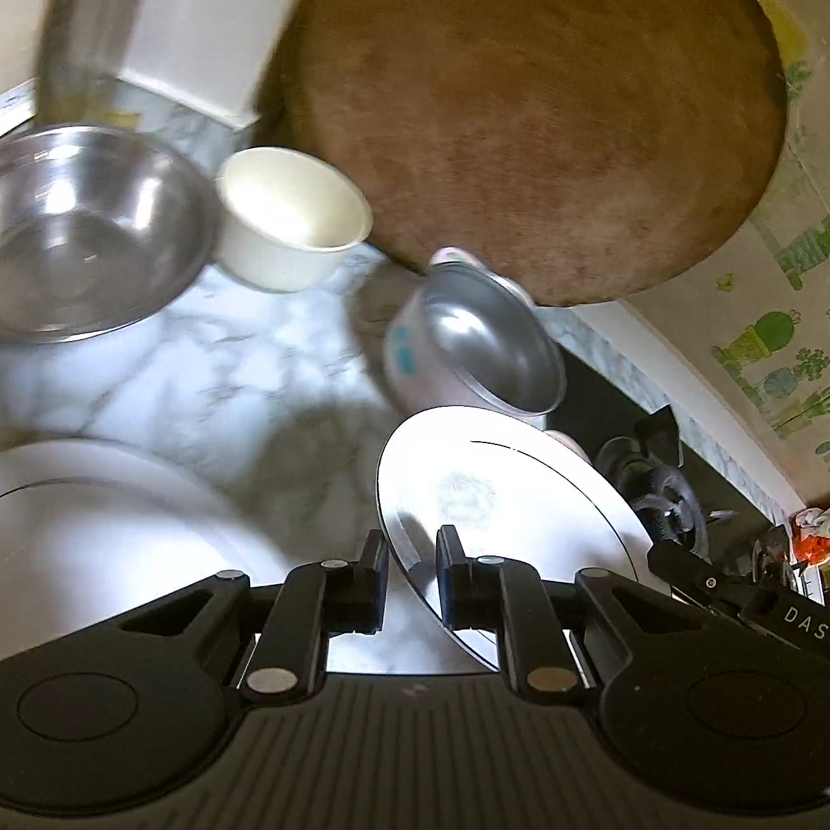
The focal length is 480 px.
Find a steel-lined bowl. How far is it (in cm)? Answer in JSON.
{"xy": [482, 343], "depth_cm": 36.3}
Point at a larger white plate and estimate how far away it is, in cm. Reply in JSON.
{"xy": [74, 530], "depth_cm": 16.8}
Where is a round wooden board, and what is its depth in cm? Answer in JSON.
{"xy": [534, 135], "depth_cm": 29.0}
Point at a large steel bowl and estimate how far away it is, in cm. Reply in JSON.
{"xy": [60, 230], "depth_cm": 23.4}
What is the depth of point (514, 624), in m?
0.07
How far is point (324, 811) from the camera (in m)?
0.04
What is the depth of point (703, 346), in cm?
57.1
